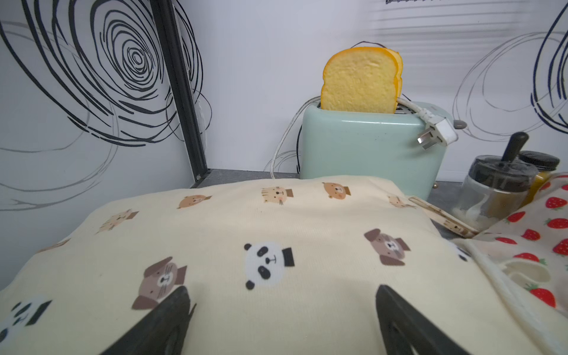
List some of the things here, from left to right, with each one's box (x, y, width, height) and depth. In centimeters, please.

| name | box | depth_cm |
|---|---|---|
| cream animal print cloth | [0, 176, 541, 179] | 12.4 |
| mint green toaster | [301, 102, 152, 98] | 28.2 |
| bread slice | [321, 47, 82, 66] | 27.0 |
| white power plug | [397, 98, 61, 52] | 24.0 |
| glass seasoning jar | [451, 155, 88, 76] | 29.0 |

